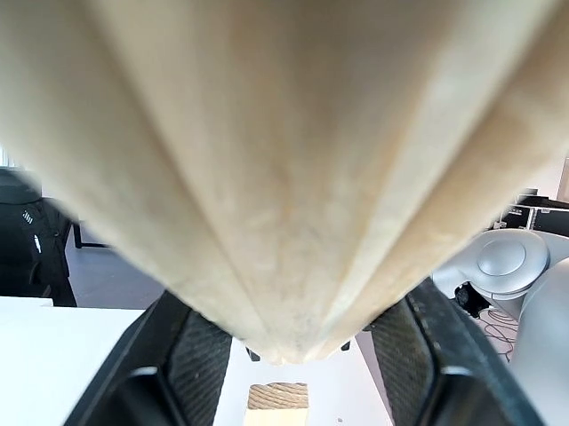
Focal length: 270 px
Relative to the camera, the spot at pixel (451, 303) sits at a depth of 0.062 meters.
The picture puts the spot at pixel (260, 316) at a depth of 0.065 meters.
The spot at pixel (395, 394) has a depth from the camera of 0.066 meters.
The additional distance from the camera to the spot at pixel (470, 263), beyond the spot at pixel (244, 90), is 0.230 meters.
